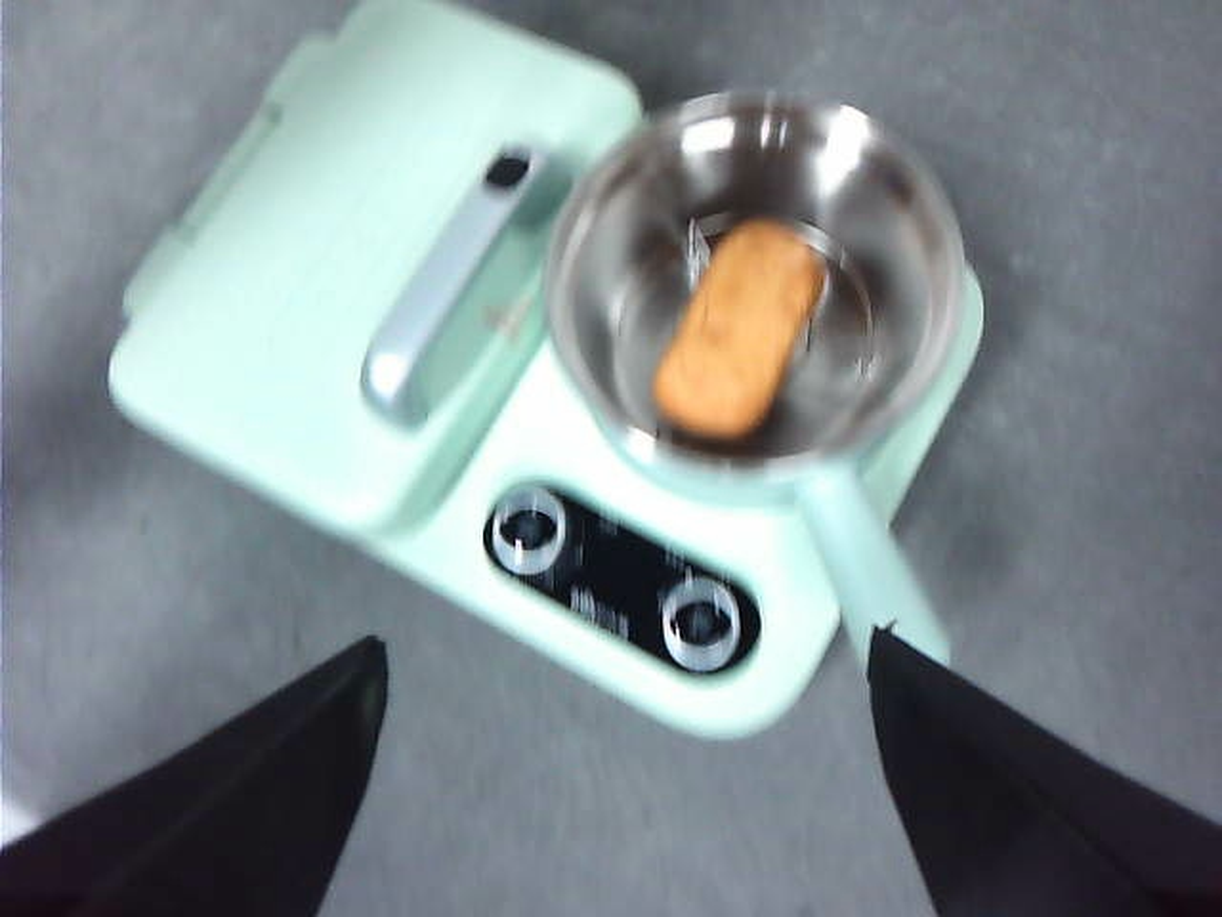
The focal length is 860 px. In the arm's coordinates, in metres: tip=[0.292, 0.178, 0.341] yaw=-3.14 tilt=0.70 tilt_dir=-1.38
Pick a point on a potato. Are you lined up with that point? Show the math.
Potato: at (737, 327)
Where the gripper would land if lowered straight down: (714, 711)
Offset right in the image: about 0.015 m
Offset up in the image: about 0.135 m
Image right, in the arm's axes = (cos(yaw), sin(yaw)) = (cos(-3.14), sin(-3.14)) = (-1.000, -0.002)
Image up, in the arm's axes = (-sin(yaw), cos(yaw)) = (0.002, -1.000)
Move = offset right * image right + offset up * image up = 0.015 * (-1.000, -0.002) + 0.135 * (0.002, -1.000) = (-0.015, -0.135) m
Target = tip + move = (0.292, 0.178) + (-0.015, -0.135) = (0.277, 0.043) m
Length of the move = sqrt((-0.015)^2 + (-0.135)^2) = 0.136 m
Lined up (within 0.02 m)? 0.136 >= 0.02, so no
